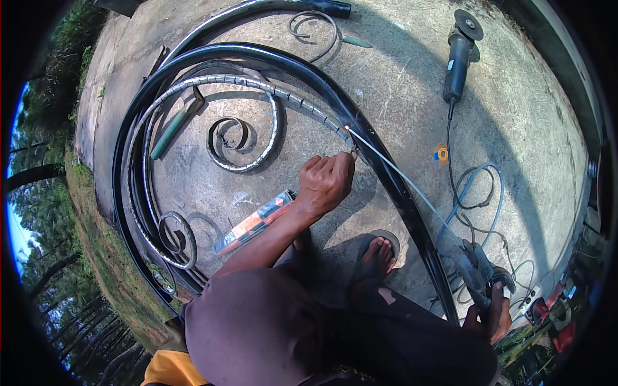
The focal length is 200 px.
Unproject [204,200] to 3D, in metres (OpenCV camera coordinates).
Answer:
(-0.313, 0.030, 0.517)

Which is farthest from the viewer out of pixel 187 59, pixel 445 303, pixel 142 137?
pixel 142 137

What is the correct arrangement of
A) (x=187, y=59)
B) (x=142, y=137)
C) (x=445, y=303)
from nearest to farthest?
1. (x=187, y=59)
2. (x=445, y=303)
3. (x=142, y=137)

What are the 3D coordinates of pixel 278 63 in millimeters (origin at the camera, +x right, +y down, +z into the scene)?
(-65, -247, 327)

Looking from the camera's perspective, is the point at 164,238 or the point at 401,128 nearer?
the point at 401,128

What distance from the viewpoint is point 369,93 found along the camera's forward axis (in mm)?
408

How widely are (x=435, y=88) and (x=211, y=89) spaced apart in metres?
0.595

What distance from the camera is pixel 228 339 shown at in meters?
0.088

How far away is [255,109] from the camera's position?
44.4 centimetres

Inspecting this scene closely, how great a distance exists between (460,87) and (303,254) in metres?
0.578

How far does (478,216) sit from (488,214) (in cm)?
5.5

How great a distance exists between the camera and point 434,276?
0.406m

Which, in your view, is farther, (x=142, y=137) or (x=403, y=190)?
(x=142, y=137)

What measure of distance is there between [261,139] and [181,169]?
28.7 cm

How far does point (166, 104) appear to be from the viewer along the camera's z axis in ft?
1.524

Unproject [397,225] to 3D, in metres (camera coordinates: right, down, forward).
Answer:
(0.222, 0.093, 0.473)

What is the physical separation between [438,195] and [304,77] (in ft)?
1.419

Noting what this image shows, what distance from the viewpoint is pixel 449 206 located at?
0.446m

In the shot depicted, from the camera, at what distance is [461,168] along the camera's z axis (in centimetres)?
42.1

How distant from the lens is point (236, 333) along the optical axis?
0.092m

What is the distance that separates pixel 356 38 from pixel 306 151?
1.045 ft

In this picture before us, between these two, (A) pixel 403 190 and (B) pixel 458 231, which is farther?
(B) pixel 458 231

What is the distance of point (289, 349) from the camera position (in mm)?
94
